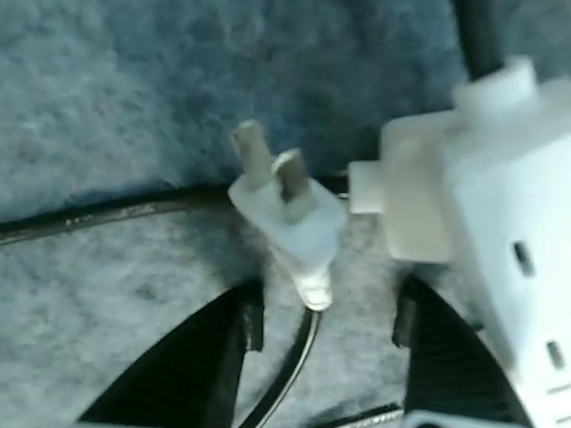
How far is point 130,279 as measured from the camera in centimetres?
11.7

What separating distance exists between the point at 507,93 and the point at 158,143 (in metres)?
0.07

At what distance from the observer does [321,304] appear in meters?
0.12

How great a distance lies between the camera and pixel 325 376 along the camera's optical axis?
0.13m

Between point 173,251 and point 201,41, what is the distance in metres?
0.05

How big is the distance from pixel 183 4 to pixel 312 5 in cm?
2.6

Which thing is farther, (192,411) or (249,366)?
(249,366)

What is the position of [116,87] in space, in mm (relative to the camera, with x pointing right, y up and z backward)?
(-36, 27, -97)

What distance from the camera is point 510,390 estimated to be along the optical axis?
85mm

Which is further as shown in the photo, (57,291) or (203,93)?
(57,291)

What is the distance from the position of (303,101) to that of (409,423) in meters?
0.07

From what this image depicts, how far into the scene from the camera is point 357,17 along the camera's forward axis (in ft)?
0.30

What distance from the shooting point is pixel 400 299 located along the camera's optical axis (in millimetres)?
117

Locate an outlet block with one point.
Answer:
(504, 209)

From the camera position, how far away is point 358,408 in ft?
0.45

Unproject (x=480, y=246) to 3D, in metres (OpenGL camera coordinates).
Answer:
(0.033, -0.006, -0.075)

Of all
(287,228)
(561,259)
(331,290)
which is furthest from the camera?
(331,290)

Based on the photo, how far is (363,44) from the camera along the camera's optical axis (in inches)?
3.64
